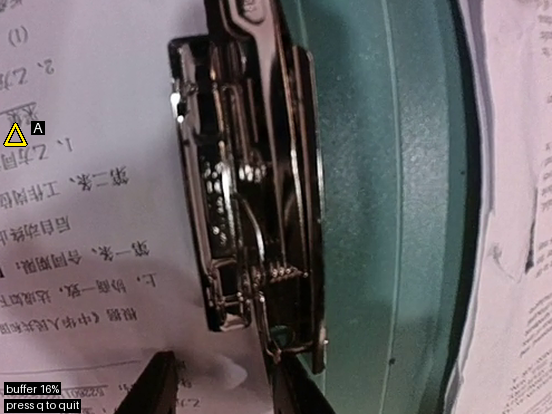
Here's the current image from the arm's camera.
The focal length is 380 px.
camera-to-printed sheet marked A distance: 0.081 m
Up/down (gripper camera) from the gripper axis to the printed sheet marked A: Up
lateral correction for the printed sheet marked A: Left
